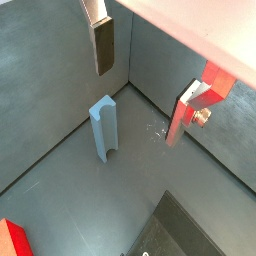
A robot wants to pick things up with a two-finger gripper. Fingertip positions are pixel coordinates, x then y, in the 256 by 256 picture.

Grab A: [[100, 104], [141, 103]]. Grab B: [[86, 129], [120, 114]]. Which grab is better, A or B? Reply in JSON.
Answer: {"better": "B", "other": "slips"}

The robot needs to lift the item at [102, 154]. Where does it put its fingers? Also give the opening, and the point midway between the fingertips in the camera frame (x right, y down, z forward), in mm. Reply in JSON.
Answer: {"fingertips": [[84, 142], [121, 106]], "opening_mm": 81, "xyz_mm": [-36, -8, 268]}

